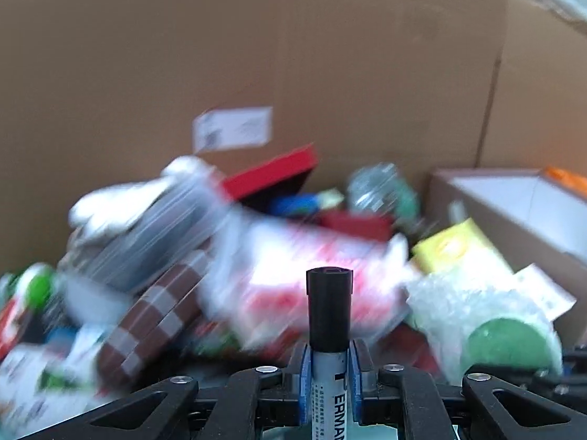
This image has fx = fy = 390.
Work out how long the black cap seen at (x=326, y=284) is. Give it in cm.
2.9 centimeters
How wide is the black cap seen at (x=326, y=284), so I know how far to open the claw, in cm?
1.3 centimeters
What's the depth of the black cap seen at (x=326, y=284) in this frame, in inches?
4.9 inches
